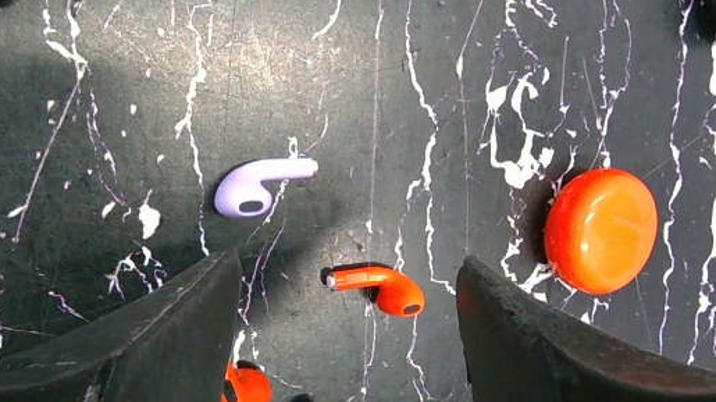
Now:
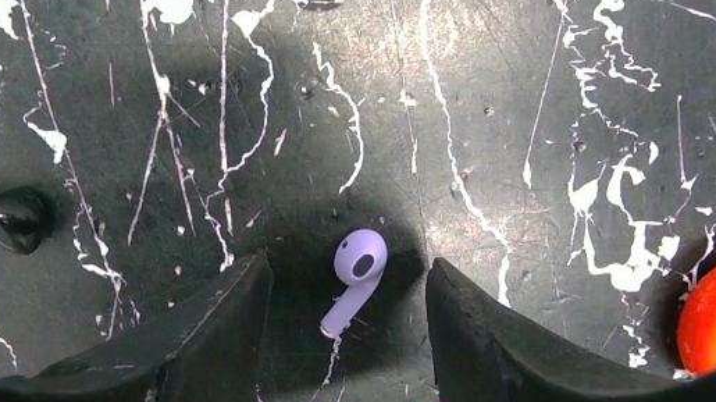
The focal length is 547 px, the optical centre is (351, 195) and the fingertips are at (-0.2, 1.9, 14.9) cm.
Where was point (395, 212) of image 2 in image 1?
[355, 69]
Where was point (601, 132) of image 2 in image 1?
[514, 49]
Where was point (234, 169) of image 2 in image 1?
out of view
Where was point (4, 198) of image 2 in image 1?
out of view
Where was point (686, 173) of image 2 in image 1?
[564, 99]
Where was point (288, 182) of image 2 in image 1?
[270, 16]
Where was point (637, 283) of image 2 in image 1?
[522, 181]
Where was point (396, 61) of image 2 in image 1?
out of view
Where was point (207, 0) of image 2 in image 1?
out of view
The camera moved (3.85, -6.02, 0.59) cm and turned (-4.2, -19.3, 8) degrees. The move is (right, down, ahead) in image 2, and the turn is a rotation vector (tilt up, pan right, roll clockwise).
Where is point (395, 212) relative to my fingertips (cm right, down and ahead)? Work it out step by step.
Match in image 1: (355, 69)
Lens distortion: small
Corrected for the turn = (355, 69) rotated by (4.2, 19.3, -8) degrees = (526, 4)
Parallax in y = 4 - 212 = -208 px
Pixels from centre = 4 - 195 = -191 px
Depth = (focal length × move down - pixels from centre × move ahead) / parallax = (547 × (-6.02) - (-191) × 0.59) / (-208) = (-3292.94 - (-112.69)) / (-208) = -3180.25 / (-208) = 15.3 cm
Right of the camera = (x - centre x) × depth / focal length = (395 - 351) × 15.3 / 547 = 1.2 cm
Down from the camera = (y - centre y) × depth / focal length = (212 - 195) × 15.3 / 547 = 0.5 cm
From the fingertips = (right, down, depth) - fingertips = (1.2, 0.5, 15.3) - (-0.2, 1.9, 14.9) = (1.4, -1.4, 0.4) cm
Would the fingertips close on that exact spot? maybe
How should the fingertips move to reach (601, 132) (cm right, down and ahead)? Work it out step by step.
Match in image 1: (514, 49)
Lens distortion: small
Corrected for the turn = (514, 49) rotated by (4.2, 19.3, -8) degrees = (722, -66)
Parallax in y = -66 - 132 = -198 px
Pixels from centre = -66 - 195 = -261 px
Depth = (focal length × move down - pixels from centre × move ahead) / parallax = (547 × (-6.02) - (-261) × 0.59) / (-198) = (-3292.94 - (-153.99)) / (-198) = -3138.95 / (-198) = 15.9 cm
Right of the camera = (x - centre x) × depth / focal length = (601 - 351) × 15.9 / 547 = 7.3 cm
Down from the camera = (y - centre y) × depth / focal length = (132 - 195) × 15.9 / 547 = -1.8 cm
From the fingertips = (right, down, depth) - fingertips = (7.3, -1.8, 15.9) - (-0.2, 1.9, 14.9) = (7.5, -3.7, 1.0) cm
Would the fingertips close on that exact spot? no
